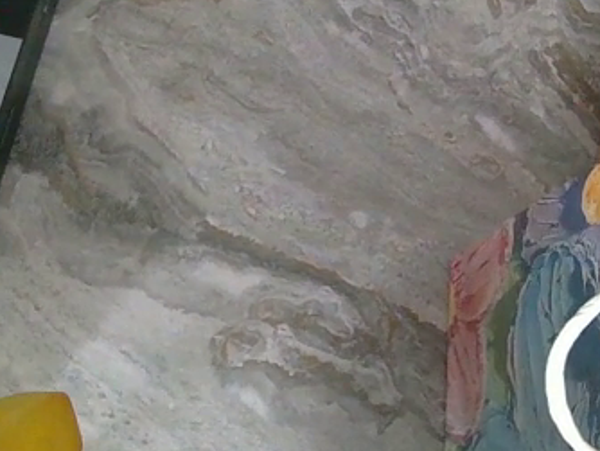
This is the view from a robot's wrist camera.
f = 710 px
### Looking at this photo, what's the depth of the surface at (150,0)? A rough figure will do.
~17 inches.

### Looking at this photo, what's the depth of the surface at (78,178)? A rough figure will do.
~15 inches.

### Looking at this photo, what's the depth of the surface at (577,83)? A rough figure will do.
~19 inches.

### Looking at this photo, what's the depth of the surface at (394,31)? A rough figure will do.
~18 inches.

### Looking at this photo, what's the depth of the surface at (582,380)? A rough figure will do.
~10 inches.

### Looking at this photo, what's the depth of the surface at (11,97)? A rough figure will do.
~14 inches.

